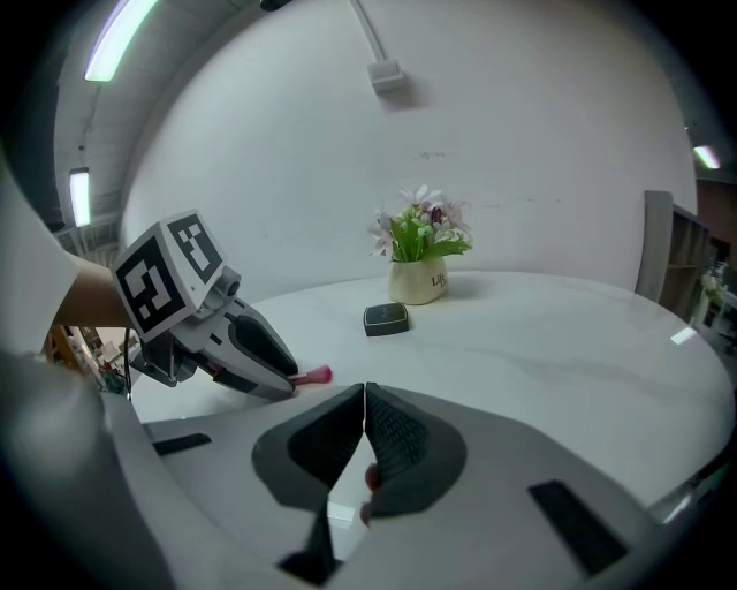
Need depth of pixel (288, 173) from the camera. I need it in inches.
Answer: 17.9 inches or so.
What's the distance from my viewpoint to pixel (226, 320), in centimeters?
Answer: 13.7 centimeters, roughly.
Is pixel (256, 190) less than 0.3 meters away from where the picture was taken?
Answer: No
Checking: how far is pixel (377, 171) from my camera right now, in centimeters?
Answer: 40.8 centimeters from the camera.
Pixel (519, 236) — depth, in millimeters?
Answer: Maybe 380 millimeters.
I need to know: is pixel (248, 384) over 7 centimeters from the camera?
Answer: Yes
